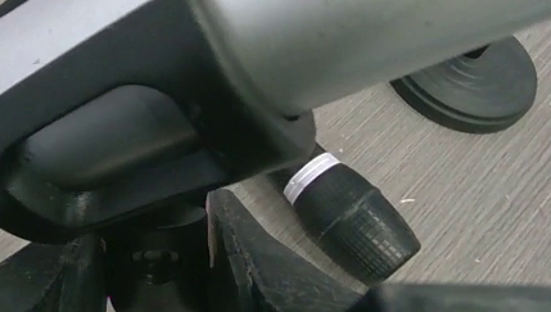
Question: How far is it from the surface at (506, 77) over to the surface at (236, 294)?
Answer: Approx. 15.4 inches

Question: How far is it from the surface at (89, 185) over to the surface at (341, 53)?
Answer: Approx. 1.5 inches

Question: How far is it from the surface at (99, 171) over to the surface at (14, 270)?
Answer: Approx. 1.0 inches

